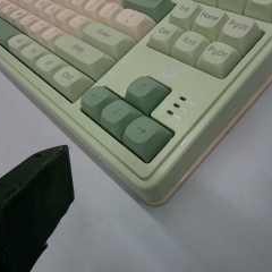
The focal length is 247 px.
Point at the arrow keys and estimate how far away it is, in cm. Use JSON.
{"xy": [127, 111], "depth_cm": 12.1}
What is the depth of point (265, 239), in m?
0.10
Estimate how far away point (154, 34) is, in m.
0.15
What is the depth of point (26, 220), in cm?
6.5
